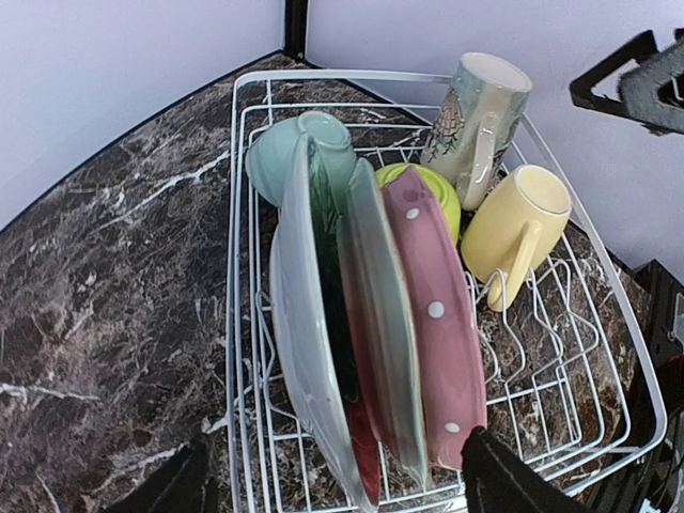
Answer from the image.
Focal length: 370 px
Find a maroon-pink dotted plate and give the pixel. x=433, y=310
To get the tool pointing straight at the yellow mug at x=518, y=219, which way do I go and by how much? Report lengths in metres. Reply in plain English. That's 0.141 m right and 0.009 m up.
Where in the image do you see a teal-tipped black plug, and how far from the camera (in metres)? This image doesn't seem to have a teal-tipped black plug in it.
